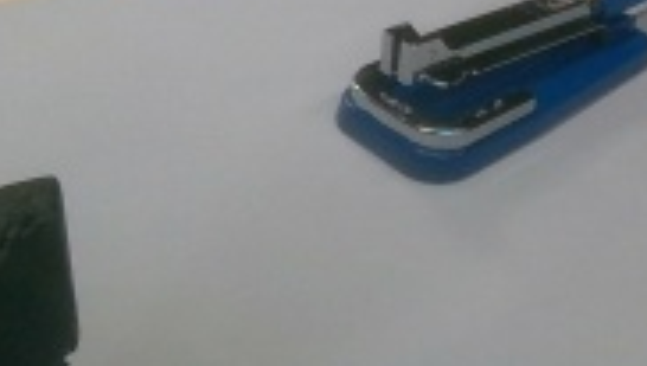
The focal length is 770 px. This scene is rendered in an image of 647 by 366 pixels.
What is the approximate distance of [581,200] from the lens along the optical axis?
0.795 feet

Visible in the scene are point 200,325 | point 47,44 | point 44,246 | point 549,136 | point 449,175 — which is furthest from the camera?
point 47,44

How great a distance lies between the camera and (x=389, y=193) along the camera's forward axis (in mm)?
245

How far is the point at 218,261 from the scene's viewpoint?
222mm

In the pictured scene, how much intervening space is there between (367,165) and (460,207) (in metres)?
0.04

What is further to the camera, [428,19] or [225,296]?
[428,19]

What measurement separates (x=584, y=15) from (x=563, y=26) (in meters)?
0.01

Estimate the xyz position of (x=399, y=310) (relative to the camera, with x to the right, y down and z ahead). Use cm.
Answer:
(2.1, 3.4, 20.7)

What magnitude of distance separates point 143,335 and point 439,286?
0.261 ft

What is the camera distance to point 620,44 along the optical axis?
0.986 ft

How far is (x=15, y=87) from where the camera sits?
29.6cm

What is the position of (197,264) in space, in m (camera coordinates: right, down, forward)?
(-0.035, 0.023, 0.221)

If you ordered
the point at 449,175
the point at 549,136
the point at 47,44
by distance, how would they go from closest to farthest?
the point at 449,175, the point at 549,136, the point at 47,44

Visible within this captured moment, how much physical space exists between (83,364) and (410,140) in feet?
0.39

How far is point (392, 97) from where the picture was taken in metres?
0.26

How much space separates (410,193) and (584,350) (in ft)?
0.24

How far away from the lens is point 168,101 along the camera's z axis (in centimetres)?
28.8

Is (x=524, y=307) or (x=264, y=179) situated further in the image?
(x=264, y=179)

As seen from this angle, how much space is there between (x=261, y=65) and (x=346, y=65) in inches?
1.34

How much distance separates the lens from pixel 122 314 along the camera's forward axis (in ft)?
0.68

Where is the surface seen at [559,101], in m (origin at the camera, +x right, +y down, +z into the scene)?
(0.084, -0.029, 0.271)

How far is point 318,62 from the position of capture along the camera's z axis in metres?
0.31
